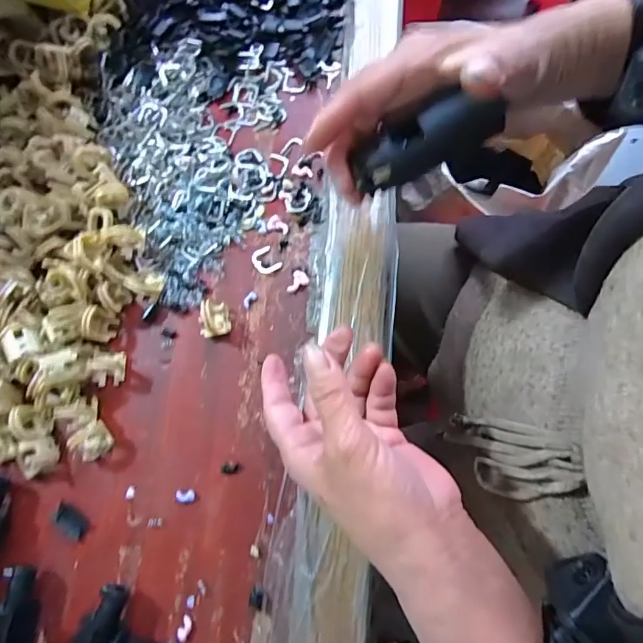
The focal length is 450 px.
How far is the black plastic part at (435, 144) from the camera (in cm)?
22.9
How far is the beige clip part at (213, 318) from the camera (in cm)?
31.2
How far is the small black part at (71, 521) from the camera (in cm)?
29.2
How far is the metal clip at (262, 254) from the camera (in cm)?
32.6
